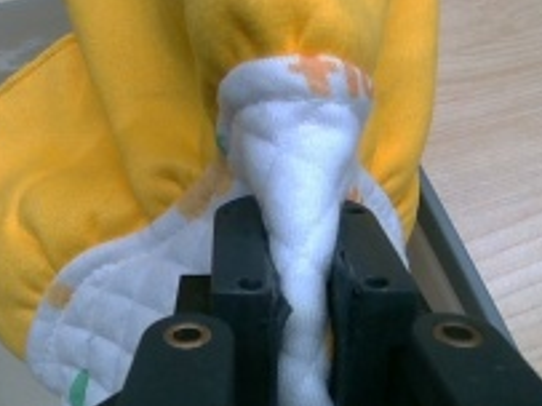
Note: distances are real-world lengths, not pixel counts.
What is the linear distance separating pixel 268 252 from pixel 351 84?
0.030 meters

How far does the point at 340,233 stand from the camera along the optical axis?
3.71 inches

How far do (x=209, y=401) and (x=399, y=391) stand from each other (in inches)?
1.25

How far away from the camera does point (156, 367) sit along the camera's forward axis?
6.5 centimetres

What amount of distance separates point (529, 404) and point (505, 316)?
0.224 meters

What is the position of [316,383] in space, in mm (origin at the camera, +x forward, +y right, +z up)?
(88, 7, -27)

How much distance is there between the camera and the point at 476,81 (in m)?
0.327

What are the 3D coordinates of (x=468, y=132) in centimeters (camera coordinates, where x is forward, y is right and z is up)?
(31.2, 10.3, 3.7)

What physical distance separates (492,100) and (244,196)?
0.251m

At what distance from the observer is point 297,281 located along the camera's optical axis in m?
0.091

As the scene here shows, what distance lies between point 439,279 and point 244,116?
11.9cm

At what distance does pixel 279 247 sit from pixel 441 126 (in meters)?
0.241

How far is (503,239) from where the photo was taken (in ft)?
0.937

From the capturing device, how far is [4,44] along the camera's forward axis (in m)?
0.282

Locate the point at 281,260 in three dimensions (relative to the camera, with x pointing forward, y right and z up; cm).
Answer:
(9.2, 0.1, -0.9)

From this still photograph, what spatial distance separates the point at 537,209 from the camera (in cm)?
29.3

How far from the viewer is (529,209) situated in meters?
0.293

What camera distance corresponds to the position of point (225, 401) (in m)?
0.060
